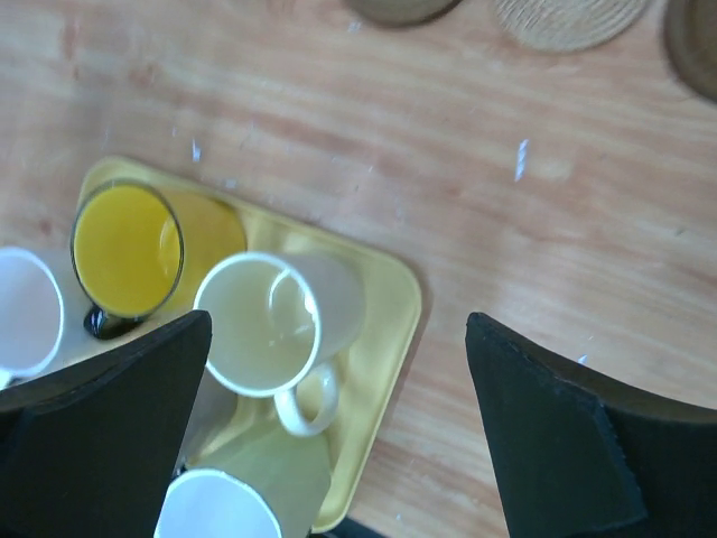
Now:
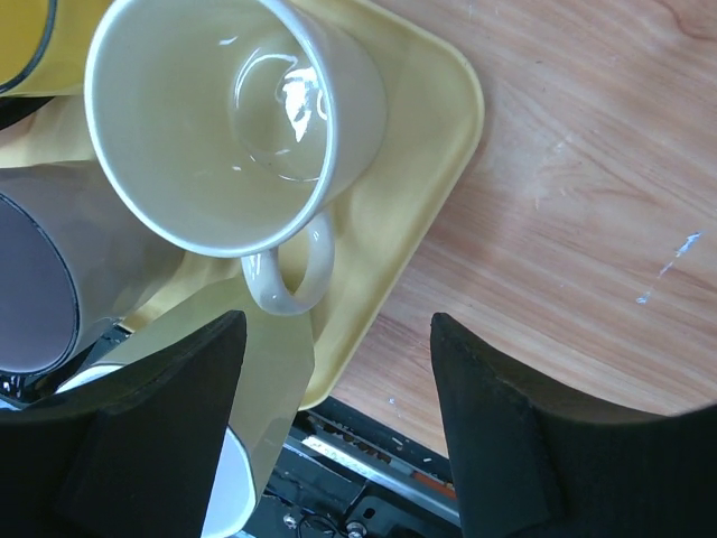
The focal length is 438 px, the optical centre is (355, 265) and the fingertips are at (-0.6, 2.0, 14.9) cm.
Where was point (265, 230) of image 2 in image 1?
[288, 376]
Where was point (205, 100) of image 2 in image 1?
[252, 308]
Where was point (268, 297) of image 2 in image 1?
[291, 421]
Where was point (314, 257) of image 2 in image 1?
[325, 397]
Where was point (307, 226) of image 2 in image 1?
[316, 372]
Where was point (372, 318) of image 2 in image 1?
[371, 442]
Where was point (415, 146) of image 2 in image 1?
[384, 317]
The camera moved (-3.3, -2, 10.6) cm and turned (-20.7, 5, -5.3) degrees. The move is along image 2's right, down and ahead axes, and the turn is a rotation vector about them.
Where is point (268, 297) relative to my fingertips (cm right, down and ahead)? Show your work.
In image 1: (291, 421)
Lens distortion: small
Without the rotation = (291, 421) rotated by (20.7, -5, 5.3) degrees = (249, 250)
Parallax in y = 250 - 297 = -47 px
Pixels from centre = 250 - 265 = -15 px
Depth = (focal length · move down - pixels from centre · move ahead) / parallax = (438 · (-2) - (-15) · 10.6) / (-47) = (-876 - (-159)) / (-47) = -717 / (-47) = 15.3 cm
Right of the camera = (x - centre x) · depth / focal length = (268 - 355) · 15.3 / 438 = -3.0 cm
Down from the camera = (y - centre y) · depth / focal length = (297 - 265) · 15.3 / 438 = 1.1 cm
Offset = (right, down, depth) - fingertips = (-3.0, 1.1, 15.3) - (-0.6, 2.0, 14.9) = (-2.4, -0.9, 0.4) cm
Is that point where the fingertips would close? maybe
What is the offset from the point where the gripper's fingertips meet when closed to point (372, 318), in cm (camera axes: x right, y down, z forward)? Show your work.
In image 1: (371, 442)
Lens distortion: small
Without the rotation = (371, 442) rotated by (20.7, -5, 5.3) degrees = (324, 274)
Parallax in x = 324 - 372 = -48 px
Pixels from centre = 324 - 355 = -31 px
Depth = (focal length · move right - pixels from centre · move ahead) / parallax = (438 · (-3.3) - (-31) · 10.6) / (-48) = (-1445.4 - (-328.6)) / (-48) = -1116.8 / (-48) = 23.3 cm
Right of the camera = (x - centre x) · depth / focal length = (372 - 355) · 23.3 / 438 = 0.9 cm
Down from the camera = (y - centre y) · depth / focal length = (318 - 265) · 23.3 / 438 = 2.8 cm
Offset = (right, down, depth) - fingertips = (0.9, 2.8, 23.3) - (-0.6, 2.0, 14.9) = (1.5, 0.8, 8.4) cm
Is that point where the fingertips would close? no
